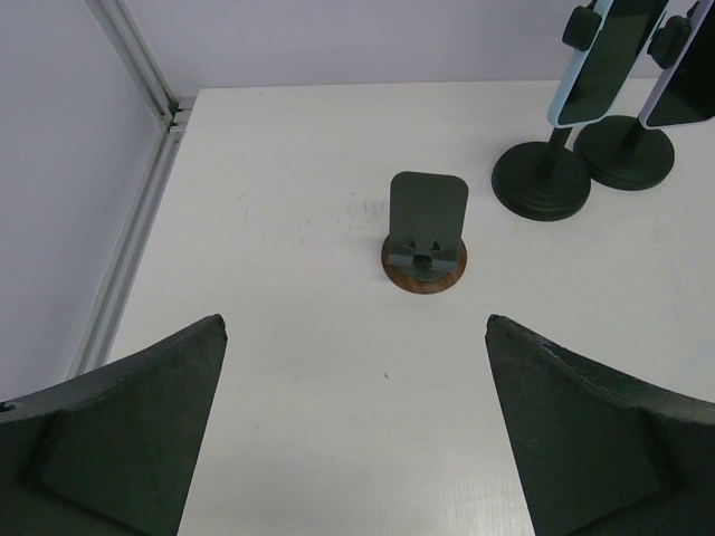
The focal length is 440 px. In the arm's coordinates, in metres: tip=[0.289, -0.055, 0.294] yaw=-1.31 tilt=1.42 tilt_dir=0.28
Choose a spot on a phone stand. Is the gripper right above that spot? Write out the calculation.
Phone stand: pixel (540, 179)
Where the gripper would land: (386, 453)
Offset right in the picture ~ 0.187 m
Offset up in the picture ~ 0.295 m
Picture right, in the arm's axes = (cos(yaw), sin(yaw)) = (cos(-1.31), sin(-1.31)) = (0.258, -0.966)
Picture up, in the arm's axes = (-sin(yaw), cos(yaw)) = (0.966, 0.258)
Move = offset right * picture right + offset up * picture up = 0.187 * (0.258, -0.966) + 0.295 * (0.966, 0.258) = (0.333, -0.105) m
New position = tip + move = (0.289, -0.055) + (0.333, -0.105) = (0.622, -0.160) m
Length of the move = sqrt(0.333**2 + (-0.105)**2) = 0.349 m
Lined up (within 0.02 m)? 0.349 >= 0.02, so no
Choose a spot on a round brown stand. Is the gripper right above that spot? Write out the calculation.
Round brown stand: pixel (408, 284)
Where the gripper would land: (386, 453)
Offset right in the picture ~ 0.028 m
Offset up in the picture ~ 0.170 m
Picture right, in the arm's axes = (cos(yaw), sin(yaw)) = (cos(-1.31), sin(-1.31)) = (0.258, -0.966)
Picture up, in the arm's axes = (-sin(yaw), cos(yaw)) = (0.966, 0.258)
Move = offset right * picture right + offset up * picture up = 0.028 * (0.258, -0.966) + 0.170 * (0.966, 0.258) = (0.171, 0.017) m
New position = tip + move = (0.289, -0.055) + (0.171, 0.017) = (0.460, -0.038) m
Length of the move = sqrt(0.171**2 + 0.017**2) = 0.172 m
Lined up (within 0.02 m)? 0.172 >= 0.02, so no
